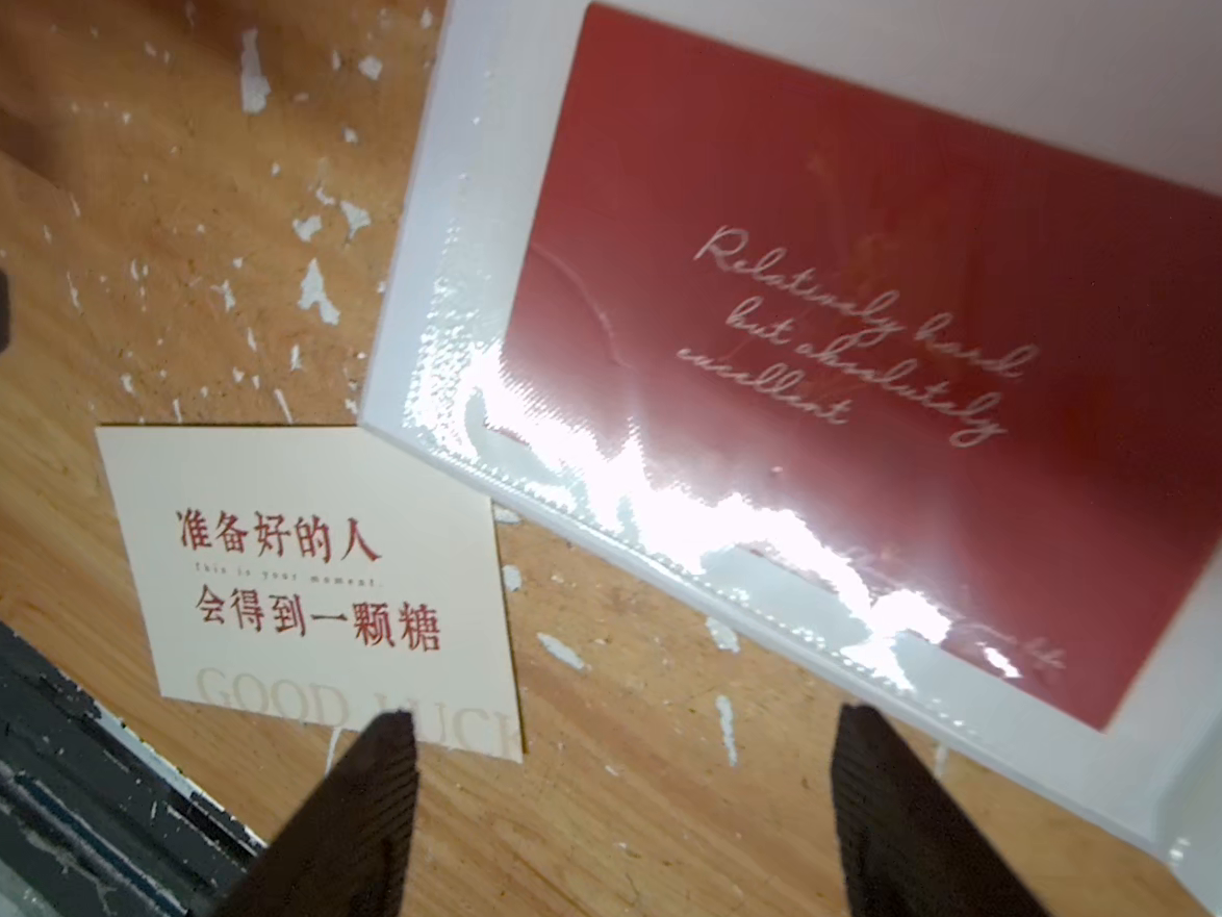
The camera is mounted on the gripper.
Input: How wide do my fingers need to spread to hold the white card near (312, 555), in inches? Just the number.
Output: 3.8
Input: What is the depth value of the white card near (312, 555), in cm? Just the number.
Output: 21.7
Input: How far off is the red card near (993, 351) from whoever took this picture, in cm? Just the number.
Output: 13.7
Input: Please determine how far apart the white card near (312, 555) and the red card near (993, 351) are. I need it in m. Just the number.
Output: 0.196
